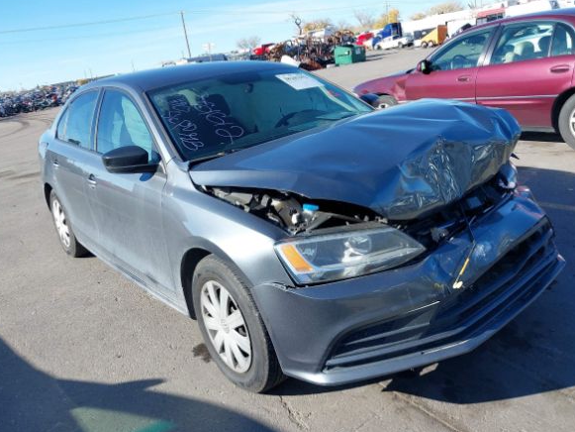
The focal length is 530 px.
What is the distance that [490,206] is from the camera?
283 centimetres

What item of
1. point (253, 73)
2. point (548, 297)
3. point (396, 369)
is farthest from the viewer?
point (253, 73)

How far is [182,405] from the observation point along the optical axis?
9.38 ft

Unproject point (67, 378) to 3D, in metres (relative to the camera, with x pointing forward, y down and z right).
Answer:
(3.26, 1.00, -1.36)

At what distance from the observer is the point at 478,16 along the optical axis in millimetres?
56048

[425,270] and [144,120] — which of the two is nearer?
[425,270]

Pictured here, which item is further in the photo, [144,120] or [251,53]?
[251,53]

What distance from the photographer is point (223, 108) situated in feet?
11.7

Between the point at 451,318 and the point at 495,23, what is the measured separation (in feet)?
18.9

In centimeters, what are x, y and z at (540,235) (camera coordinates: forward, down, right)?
(292, 11, 140)

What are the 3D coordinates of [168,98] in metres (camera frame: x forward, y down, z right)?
(3.52, -0.79, -0.80)

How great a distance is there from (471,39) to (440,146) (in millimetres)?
5280

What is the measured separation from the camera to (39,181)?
958 cm

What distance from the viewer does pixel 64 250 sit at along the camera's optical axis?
555 cm

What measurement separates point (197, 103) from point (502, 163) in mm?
1964

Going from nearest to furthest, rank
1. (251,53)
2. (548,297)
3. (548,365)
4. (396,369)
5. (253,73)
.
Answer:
1. (396,369)
2. (548,365)
3. (548,297)
4. (253,73)
5. (251,53)

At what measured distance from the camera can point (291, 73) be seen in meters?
4.18

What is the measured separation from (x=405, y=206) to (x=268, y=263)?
0.68 m

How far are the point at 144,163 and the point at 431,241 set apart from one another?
1.73m

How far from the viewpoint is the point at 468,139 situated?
2805 mm

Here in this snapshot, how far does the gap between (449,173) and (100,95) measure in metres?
2.83

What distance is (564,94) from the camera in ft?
20.3
